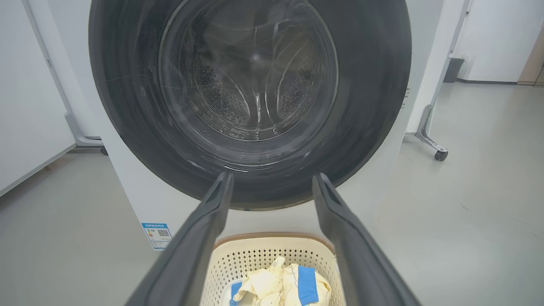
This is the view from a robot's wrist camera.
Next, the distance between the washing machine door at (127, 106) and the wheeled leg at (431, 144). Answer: approximately 127.5cm
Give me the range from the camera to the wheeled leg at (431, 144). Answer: approximately 105.2cm
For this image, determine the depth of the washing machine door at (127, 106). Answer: approximately 33.8cm
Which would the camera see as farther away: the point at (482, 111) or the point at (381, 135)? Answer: the point at (482, 111)
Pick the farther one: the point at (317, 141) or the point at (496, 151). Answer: the point at (496, 151)
